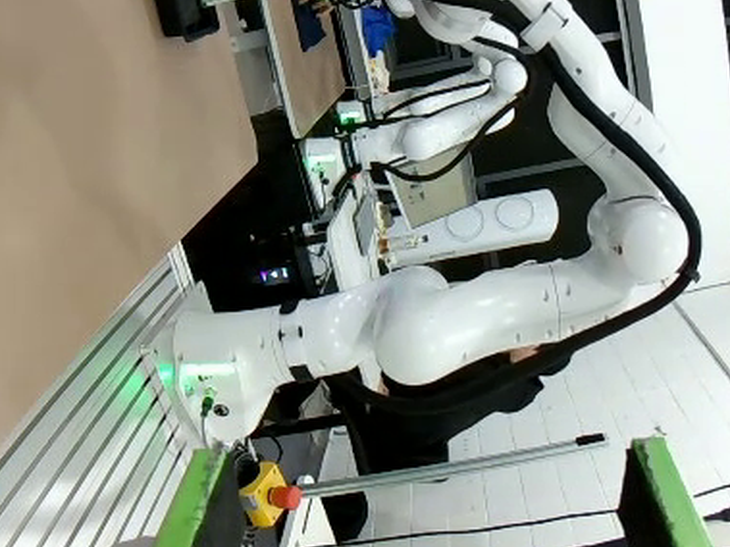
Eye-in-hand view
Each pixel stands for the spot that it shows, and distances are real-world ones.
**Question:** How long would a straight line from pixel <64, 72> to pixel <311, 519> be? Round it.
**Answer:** Roughly 94 centimetres.

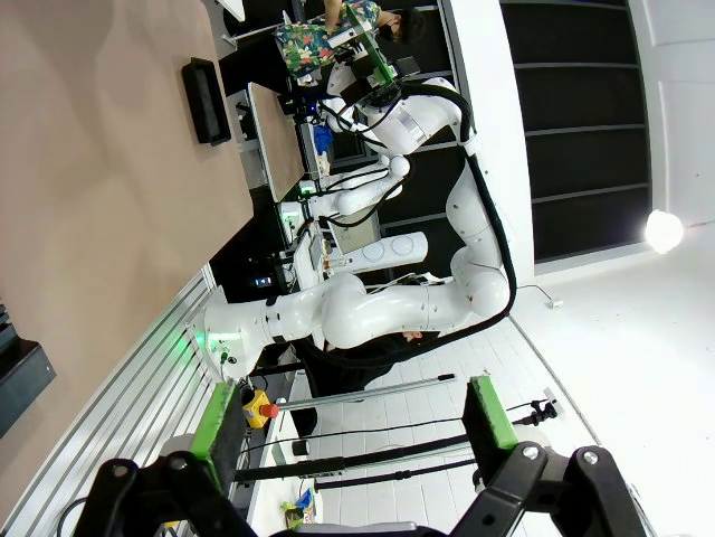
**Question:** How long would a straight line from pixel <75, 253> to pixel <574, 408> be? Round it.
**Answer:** Roughly 330 centimetres.

